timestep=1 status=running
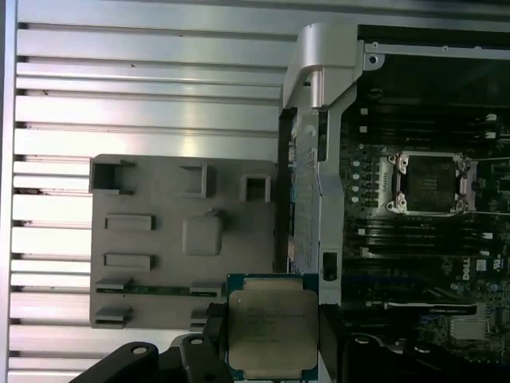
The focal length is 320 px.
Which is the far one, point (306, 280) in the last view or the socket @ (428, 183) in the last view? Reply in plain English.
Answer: The socket @ (428, 183) in the last view, it's more distant.
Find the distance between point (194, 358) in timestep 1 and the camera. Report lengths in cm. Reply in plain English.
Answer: Estimated at 9.6 centimeters.
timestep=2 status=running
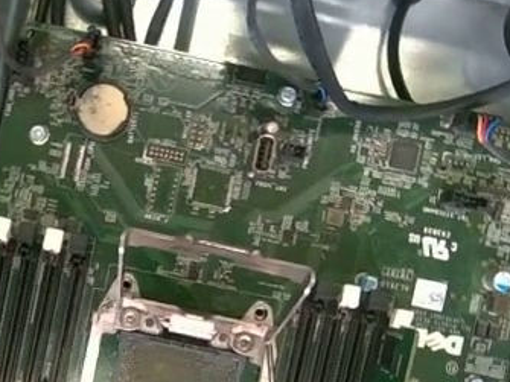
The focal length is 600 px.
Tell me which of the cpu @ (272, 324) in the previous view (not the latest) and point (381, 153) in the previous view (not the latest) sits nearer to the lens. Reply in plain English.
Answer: The cpu @ (272, 324) in the previous view (not the latest), by the look of it.
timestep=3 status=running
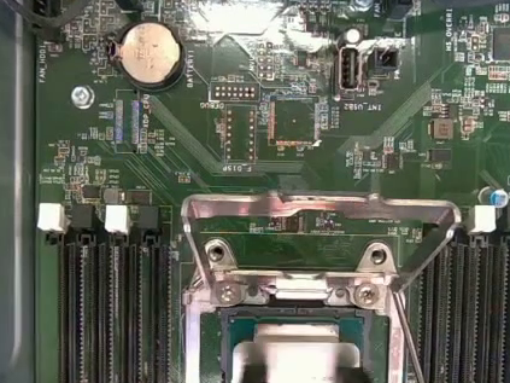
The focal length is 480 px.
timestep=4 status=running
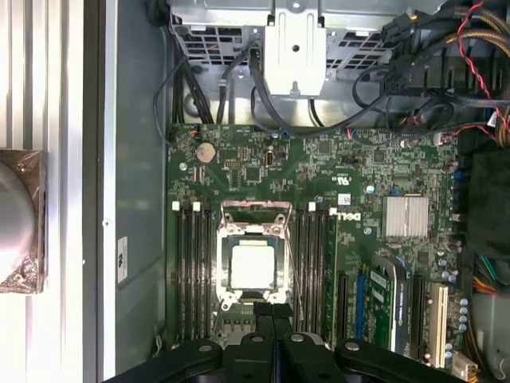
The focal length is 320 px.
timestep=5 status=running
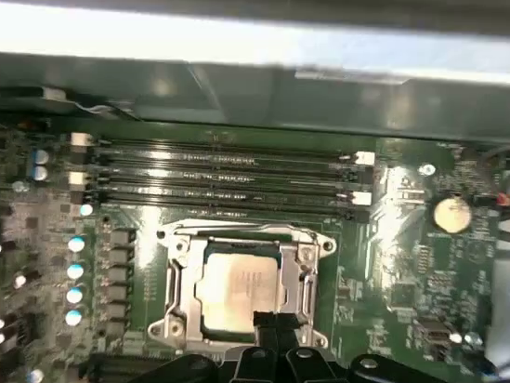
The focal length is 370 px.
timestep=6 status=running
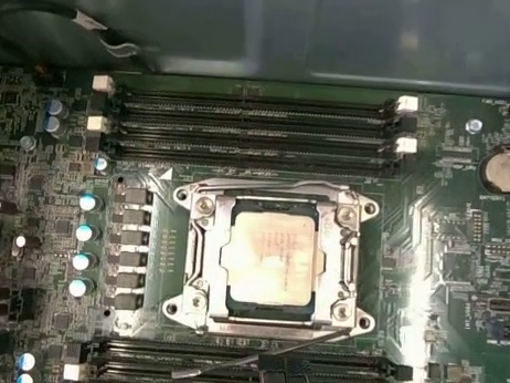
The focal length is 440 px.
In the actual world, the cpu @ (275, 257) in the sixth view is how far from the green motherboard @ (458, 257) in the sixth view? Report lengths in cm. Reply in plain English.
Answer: ~9.3 centimeters
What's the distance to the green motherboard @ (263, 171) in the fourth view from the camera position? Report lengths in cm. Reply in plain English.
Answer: Maybe 33.3 centimeters.
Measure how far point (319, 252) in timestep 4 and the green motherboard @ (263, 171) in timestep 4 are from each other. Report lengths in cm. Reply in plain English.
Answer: Close to 10.4 centimeters.
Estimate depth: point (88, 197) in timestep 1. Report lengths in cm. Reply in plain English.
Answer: It's 37.8 centimeters away.
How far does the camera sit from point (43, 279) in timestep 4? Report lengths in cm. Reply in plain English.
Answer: It's 35.4 centimeters away.
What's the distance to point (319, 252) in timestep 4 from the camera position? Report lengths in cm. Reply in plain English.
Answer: I'd estimate 33.3 centimeters.
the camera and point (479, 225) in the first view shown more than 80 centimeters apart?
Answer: No
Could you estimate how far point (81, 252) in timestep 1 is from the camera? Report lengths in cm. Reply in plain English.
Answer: The depth is 38.0 centimeters.
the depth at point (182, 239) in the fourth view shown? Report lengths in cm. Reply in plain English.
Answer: The camera is 33.2 centimeters from point (182, 239) in the fourth view shown.
